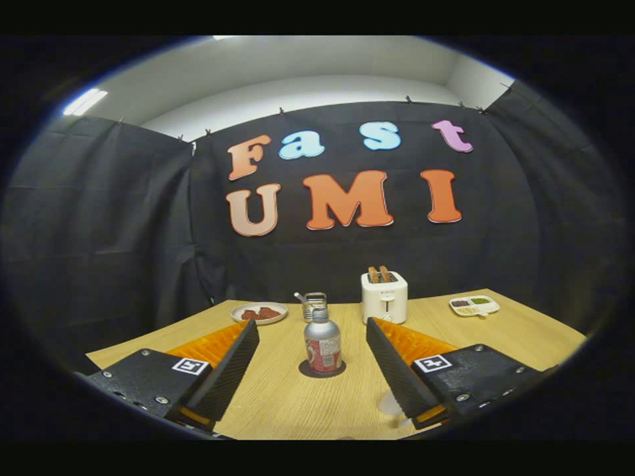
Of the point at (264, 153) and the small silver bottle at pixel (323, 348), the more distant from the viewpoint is the point at (264, 153).
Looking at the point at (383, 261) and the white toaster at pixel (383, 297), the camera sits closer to the white toaster at pixel (383, 297).
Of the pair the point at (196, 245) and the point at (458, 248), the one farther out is the point at (196, 245).
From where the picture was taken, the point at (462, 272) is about 743 millimeters away.
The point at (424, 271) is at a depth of 783 millimeters.
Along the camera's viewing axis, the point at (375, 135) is 829 millimeters out.
